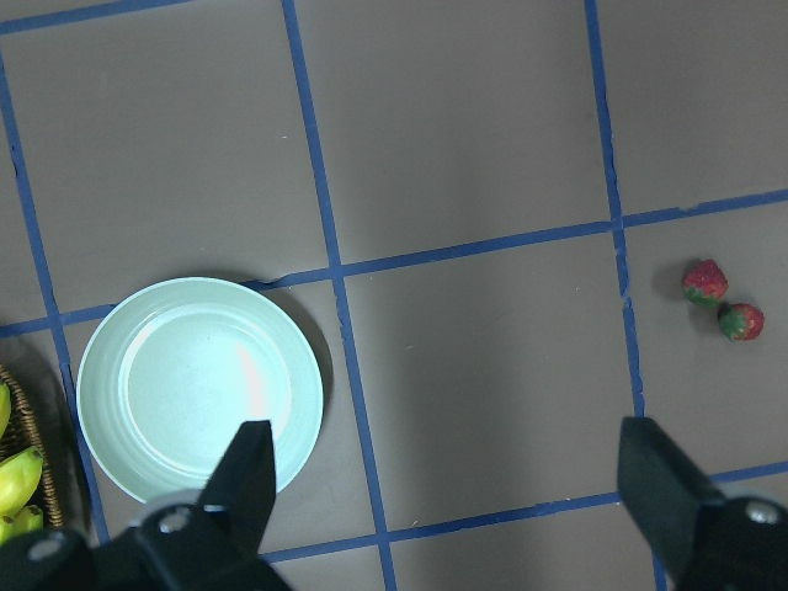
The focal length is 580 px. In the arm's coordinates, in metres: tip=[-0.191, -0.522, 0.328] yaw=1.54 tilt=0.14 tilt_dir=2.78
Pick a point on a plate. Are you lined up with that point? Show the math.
Plate: at (200, 388)
Going straight down, the gripper lands at: (409, 312)
Gap right in the image ≈ -0.170 m
Gap up in the image ≈ -0.059 m
Image right, in the arm's axes = (cos(yaw), sin(yaw)) = (cos(1.54), sin(1.54)) = (0.031, 1.000)
Image up, in the arm's axes = (-sin(yaw), cos(yaw)) = (-1.000, 0.031)
Move = gap right * image right + gap up * image up = -0.170 * (0.031, 1.000) + (-0.059) * (-1.000, 0.031) = (0.054, -0.172) m
Goal = tip + move = (-0.191, -0.522) + (0.054, -0.172) = (-0.137, -0.694) m
Length of the move = sqrt(0.054^2 + (-0.172)^2) = 0.180 m
Lined up (within 0.02 m)? 0.180 >= 0.02, so no
